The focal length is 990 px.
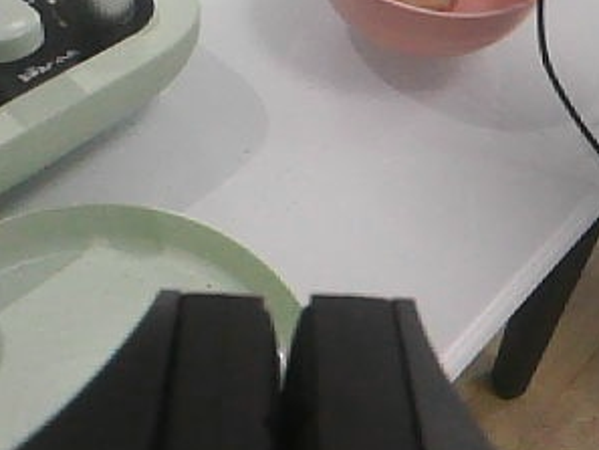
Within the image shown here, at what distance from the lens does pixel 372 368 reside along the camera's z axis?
100 millimetres

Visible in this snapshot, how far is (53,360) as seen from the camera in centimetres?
40.3

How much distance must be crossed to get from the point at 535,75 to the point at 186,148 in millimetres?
207

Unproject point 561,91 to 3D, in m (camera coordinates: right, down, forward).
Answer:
(0.143, -0.073, 0.539)

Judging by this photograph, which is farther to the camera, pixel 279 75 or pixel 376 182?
pixel 279 75

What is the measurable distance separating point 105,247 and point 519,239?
19.7 centimetres

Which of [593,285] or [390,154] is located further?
[593,285]

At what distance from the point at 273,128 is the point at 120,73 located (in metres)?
0.101

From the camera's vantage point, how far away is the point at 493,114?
533 mm

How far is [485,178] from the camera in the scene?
0.504m

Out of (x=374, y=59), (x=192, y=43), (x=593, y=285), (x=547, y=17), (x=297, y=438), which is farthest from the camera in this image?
(x=593, y=285)

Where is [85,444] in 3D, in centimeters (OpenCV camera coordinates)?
(-1.8, 1.8, 8.4)

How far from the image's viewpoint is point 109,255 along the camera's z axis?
43.6 centimetres

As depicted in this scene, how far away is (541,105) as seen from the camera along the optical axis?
21.35 inches

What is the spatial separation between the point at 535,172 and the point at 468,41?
0.076 metres

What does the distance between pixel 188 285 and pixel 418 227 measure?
0.118 m

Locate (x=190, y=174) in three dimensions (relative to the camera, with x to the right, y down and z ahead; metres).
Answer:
(-0.053, -0.025, 0.480)

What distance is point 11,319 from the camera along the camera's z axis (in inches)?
16.15

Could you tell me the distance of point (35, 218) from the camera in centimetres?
42.3

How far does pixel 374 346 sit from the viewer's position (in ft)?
0.341

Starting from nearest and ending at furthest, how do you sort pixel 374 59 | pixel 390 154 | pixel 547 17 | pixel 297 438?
1. pixel 297 438
2. pixel 390 154
3. pixel 374 59
4. pixel 547 17

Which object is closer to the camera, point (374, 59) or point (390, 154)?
point (390, 154)

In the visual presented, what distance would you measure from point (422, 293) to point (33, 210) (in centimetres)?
18.1
